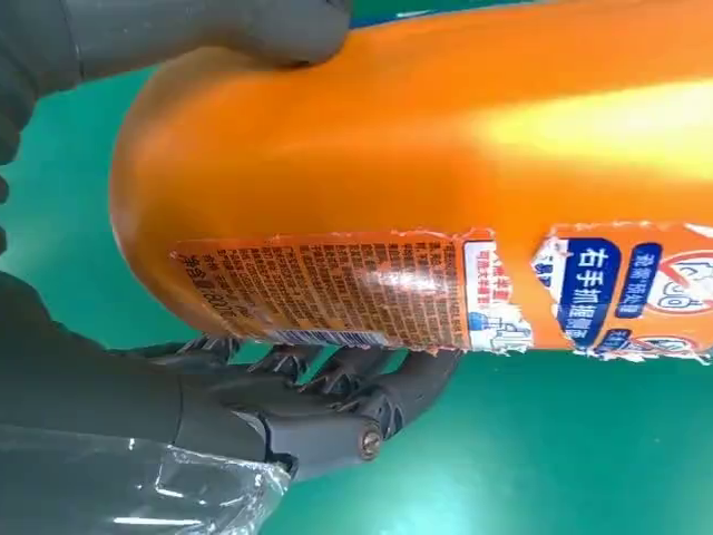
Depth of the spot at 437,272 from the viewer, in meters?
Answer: Roughly 0.096 meters
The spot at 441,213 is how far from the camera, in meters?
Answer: Roughly 0.088 meters
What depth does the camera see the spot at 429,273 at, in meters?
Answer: Roughly 0.097 meters
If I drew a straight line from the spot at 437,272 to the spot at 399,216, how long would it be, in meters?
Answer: Roughly 0.014 meters
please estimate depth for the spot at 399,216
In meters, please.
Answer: Roughly 0.090 meters
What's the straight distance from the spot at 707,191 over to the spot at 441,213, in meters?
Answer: Roughly 0.041 meters
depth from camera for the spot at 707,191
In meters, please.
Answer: Roughly 0.078 meters
